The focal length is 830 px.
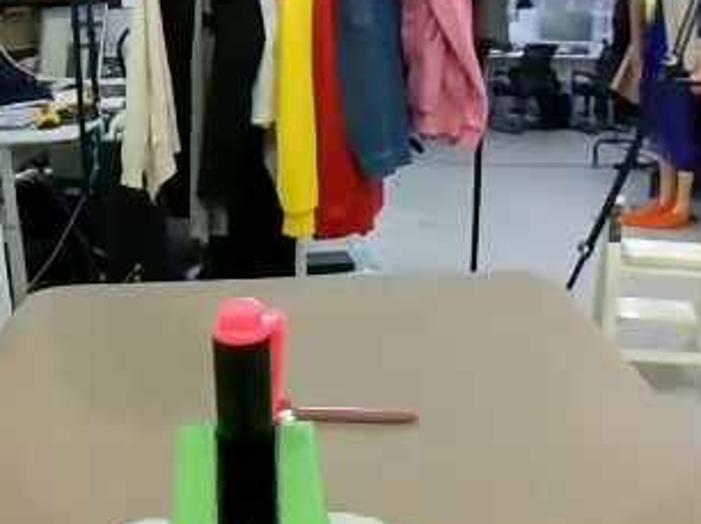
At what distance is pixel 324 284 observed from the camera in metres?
0.915

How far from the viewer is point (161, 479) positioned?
1.817 feet

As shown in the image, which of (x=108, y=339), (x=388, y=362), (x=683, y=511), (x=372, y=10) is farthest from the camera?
(x=372, y=10)

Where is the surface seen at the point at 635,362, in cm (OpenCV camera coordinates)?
(99.4, 34.6, 276.8)

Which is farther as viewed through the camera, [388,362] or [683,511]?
[388,362]

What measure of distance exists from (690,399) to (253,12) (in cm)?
186.1

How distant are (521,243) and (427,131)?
6.899 feet

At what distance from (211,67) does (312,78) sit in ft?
0.796

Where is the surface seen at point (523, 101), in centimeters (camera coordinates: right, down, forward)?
(128.5, -116.2, 596.4)

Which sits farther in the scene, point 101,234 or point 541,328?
point 101,234

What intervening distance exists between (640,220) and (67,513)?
4375 millimetres

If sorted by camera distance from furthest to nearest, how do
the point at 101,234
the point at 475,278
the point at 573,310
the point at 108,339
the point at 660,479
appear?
the point at 101,234 > the point at 475,278 > the point at 573,310 > the point at 108,339 > the point at 660,479

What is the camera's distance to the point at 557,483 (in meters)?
0.547

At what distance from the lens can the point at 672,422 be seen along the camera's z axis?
2.038 ft

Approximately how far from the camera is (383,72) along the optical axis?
6.265 ft

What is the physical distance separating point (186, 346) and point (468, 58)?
4.750 ft

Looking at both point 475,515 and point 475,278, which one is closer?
point 475,515

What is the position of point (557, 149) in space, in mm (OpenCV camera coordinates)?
(1606, -849, 6251)

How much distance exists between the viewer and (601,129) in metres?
5.920

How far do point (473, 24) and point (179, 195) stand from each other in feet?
2.808

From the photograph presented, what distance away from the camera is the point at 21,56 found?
14.553ft

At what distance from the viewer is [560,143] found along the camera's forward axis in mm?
6176

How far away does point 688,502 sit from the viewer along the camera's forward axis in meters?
0.515
